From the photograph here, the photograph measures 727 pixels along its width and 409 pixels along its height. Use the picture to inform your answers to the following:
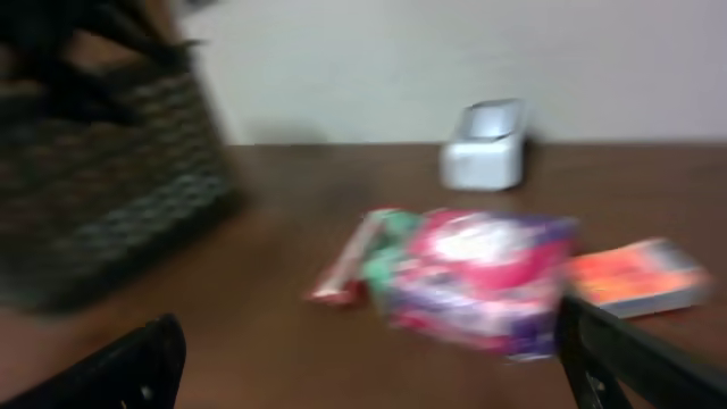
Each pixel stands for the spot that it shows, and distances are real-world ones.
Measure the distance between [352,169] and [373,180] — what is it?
7.5 cm

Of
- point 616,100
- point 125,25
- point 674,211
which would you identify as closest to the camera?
point 125,25

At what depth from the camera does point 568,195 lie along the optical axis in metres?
0.43

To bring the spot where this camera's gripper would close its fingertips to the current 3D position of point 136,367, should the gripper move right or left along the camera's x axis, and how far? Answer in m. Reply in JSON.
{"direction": "left", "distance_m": 0.046}

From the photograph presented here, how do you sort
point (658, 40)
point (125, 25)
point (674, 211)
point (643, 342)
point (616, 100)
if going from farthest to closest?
point (616, 100) > point (658, 40) > point (674, 211) > point (125, 25) > point (643, 342)

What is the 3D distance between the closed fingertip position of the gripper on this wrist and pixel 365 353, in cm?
23.8

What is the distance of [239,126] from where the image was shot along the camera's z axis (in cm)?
100.8

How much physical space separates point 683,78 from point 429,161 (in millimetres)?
332

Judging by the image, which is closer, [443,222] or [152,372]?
[152,372]

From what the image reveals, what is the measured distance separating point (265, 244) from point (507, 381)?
0.36 metres

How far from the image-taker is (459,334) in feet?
0.95

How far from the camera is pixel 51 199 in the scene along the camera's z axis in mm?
438

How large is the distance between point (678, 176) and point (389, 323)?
0.36 metres

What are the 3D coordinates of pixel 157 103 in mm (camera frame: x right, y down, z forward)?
(-279, -136, 504)

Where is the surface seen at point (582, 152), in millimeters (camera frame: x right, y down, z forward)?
(304, -69, 502)

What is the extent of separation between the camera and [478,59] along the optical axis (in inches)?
21.91

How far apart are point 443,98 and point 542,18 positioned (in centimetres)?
18.4

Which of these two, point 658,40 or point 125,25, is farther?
point 658,40

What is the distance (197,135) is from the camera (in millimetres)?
558

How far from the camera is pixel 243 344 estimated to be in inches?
14.25

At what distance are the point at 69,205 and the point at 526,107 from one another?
25.07 inches

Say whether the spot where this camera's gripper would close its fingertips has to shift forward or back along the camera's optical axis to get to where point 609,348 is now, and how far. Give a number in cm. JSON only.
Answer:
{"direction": "back", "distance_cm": 2.0}

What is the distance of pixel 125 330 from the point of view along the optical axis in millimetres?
435

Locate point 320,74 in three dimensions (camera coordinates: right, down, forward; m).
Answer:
(-0.080, -0.262, 0.749)

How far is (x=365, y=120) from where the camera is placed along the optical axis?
0.74 meters

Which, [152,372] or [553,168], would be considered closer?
[152,372]

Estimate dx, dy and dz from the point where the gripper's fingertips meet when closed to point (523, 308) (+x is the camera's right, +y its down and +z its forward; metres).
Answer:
(0.111, 0.037, 0.155)
